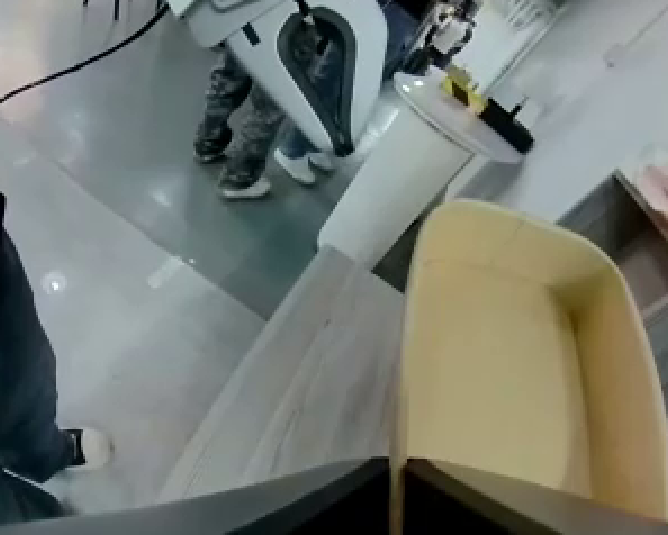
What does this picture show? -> It shows a tilted view of a pale yellow container held at a gripper, with a light wood-look surface, a shiny grey floor, people's legs and some white robotic equipment beyond it.
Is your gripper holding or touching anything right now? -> Yes, my gripper is pinching the edge of a pale yellow, open container.
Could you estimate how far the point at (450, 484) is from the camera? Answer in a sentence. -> That's 79 mm.
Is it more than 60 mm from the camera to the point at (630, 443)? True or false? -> true
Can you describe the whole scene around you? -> I'm looking down at an indoor space with a glossy grey floor, where the legs and shoes of people are visible. A pale yellow, open container is close to my gripper, above a light wood-look surface. Further back there is white machinery, a white pedestal with a round top and a black cable on the floor.
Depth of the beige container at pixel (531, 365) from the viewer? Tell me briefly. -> Around 147 mm.
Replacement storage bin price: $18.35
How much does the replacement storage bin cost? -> The replacement storage bin costs $18.35.
